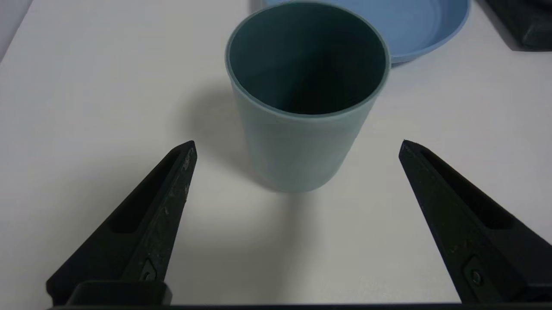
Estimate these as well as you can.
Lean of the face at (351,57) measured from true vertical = 1°
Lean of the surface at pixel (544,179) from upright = 90°
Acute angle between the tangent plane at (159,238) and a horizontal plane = 90°
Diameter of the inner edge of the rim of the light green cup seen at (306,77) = 2.7 inches
